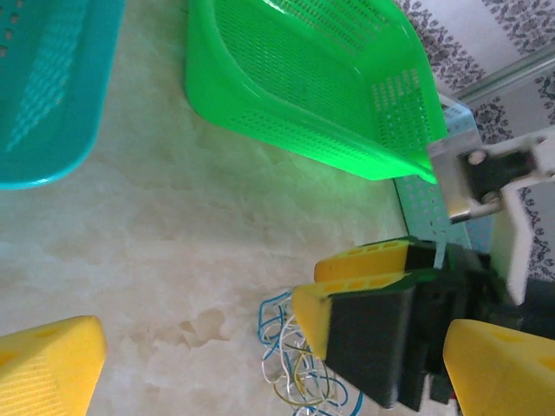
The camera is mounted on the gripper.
<question>Sideways move to line up with the green basket at (326, 80), please. Use centimetres. No need to be exact. Say it as you would aloud.</question>
<answer>seven centimetres to the right</answer>
<question>Sideways move to line up with the light blue basket at (56, 42), please. Use centimetres. No need to be exact. Say it as you would aloud.</question>
<answer>thirteen centimetres to the left</answer>
<question>Wrist camera view: which way, up or down, to aim the gripper at the light blue basket at (56, 42)?</question>
<answer>up</answer>
<question>Give me the range from the camera to the light blue basket at (56, 42). Use centimetres. No need to be exact. Say it as you would aloud.</question>
<answer>twenty centimetres</answer>
